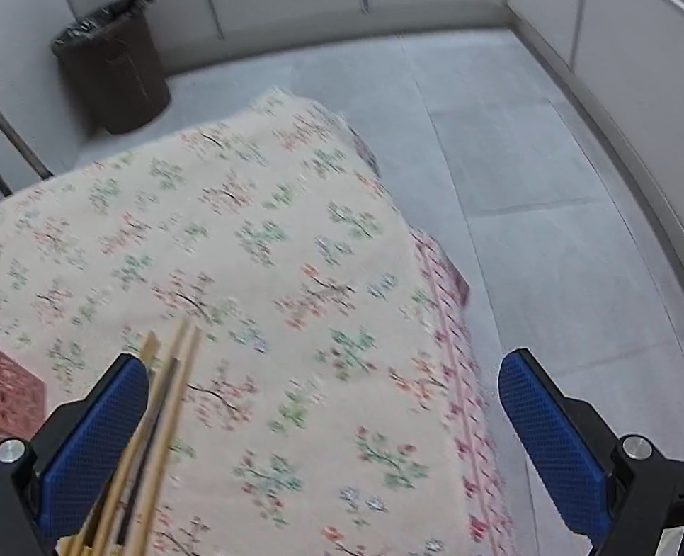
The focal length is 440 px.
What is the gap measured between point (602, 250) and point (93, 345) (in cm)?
72.9

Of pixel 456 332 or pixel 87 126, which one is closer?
pixel 456 332

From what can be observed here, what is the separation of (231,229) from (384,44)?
0.916m

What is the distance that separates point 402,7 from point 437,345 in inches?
41.16

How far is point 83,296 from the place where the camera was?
368 mm

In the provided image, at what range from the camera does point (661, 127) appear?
0.532 m

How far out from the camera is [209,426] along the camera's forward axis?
297 millimetres

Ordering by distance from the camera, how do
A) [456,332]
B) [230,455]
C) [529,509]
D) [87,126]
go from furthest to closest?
[87,126], [529,509], [456,332], [230,455]

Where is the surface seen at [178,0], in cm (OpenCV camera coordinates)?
(-42.9, -72.5, 92.2)

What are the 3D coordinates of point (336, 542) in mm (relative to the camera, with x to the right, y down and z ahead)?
(-2, 170, 243)

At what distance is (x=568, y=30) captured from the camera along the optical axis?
0.727m

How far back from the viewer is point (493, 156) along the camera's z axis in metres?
0.782

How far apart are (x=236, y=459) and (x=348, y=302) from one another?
144mm

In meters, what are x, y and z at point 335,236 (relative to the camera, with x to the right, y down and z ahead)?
(-0.006, -0.035, 0.367)

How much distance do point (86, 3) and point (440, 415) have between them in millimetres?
1279

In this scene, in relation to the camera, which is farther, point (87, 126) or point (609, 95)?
point (87, 126)

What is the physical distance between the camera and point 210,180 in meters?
0.427

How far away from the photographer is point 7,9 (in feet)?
2.045

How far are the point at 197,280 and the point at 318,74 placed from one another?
2.725 feet

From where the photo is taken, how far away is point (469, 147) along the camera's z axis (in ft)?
2.639

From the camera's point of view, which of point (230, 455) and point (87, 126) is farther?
point (87, 126)

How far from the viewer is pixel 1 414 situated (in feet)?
0.820

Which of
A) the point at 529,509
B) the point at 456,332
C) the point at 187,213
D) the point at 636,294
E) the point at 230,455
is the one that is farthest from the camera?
the point at 636,294
